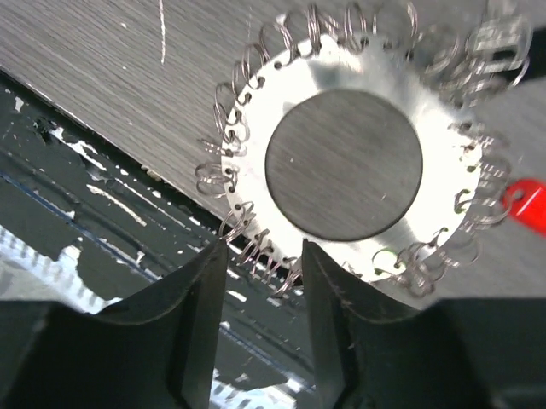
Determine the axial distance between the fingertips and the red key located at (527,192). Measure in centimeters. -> 3.1
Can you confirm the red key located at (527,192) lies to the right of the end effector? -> yes
